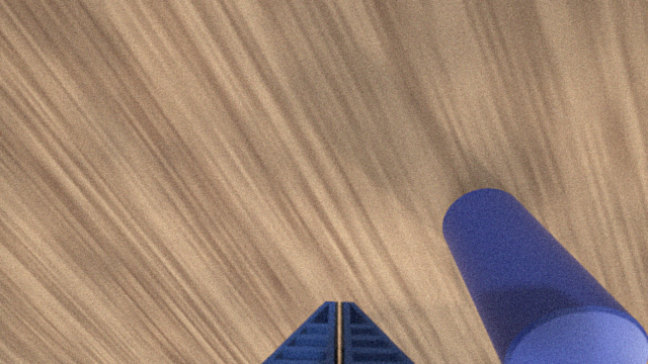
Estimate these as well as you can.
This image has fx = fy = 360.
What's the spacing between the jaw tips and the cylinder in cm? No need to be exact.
about 5 cm
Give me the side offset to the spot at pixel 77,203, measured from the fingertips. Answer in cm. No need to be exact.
11 cm to the left
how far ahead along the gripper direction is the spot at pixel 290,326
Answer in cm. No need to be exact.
about 6 cm
